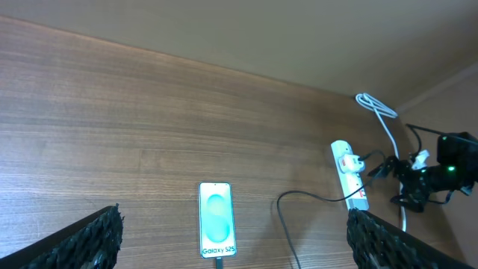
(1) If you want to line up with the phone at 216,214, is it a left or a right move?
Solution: left
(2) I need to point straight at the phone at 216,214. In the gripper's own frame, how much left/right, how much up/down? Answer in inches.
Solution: 1.8 left and 11.4 down
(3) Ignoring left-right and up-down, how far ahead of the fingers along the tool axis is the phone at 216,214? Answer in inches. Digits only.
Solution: 11.8
